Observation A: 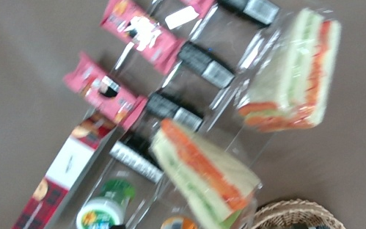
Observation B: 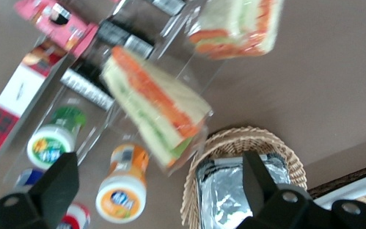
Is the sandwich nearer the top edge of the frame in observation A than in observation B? no
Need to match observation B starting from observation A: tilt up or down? down
